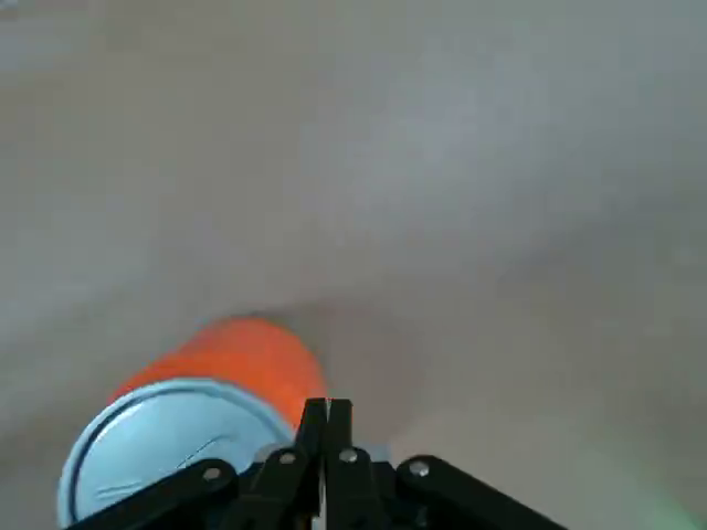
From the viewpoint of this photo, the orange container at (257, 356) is 37.4 cm away.
